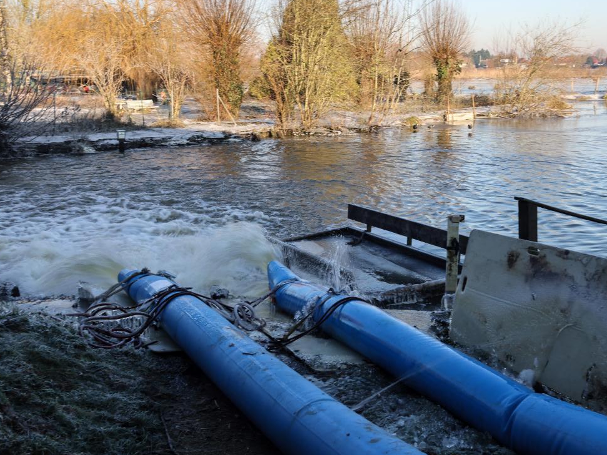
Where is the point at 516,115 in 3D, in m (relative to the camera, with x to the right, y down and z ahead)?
(13.98, -7.35, 40.02)

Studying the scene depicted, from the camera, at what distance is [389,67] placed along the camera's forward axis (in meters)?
32.8

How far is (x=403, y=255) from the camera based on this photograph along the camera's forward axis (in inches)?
357

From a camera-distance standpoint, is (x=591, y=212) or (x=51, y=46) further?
(x=51, y=46)

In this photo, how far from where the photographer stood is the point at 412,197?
15.6 m

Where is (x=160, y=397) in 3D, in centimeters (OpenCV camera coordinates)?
(-111, 132, 485)

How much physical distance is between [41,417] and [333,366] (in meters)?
2.43

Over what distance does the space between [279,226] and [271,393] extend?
829cm

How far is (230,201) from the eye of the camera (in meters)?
15.0

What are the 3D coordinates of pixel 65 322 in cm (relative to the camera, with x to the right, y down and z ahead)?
(-229, 91, 605)

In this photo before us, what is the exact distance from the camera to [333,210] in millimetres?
13942

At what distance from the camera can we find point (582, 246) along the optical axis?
36.1 feet

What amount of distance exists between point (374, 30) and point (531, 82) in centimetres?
1399

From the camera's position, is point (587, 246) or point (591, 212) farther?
point (591, 212)

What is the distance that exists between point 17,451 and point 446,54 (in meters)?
44.3

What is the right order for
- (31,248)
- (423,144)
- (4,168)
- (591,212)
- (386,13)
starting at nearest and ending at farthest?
(31,248) < (591,212) < (4,168) < (423,144) < (386,13)

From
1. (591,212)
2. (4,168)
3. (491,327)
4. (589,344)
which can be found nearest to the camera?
(589,344)

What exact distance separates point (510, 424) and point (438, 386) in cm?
68

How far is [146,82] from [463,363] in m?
42.2

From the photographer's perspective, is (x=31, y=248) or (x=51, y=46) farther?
(x=51, y=46)

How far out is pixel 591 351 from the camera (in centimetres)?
435

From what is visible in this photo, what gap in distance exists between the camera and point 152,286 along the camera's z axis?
22.8ft

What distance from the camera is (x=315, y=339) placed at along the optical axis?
597cm
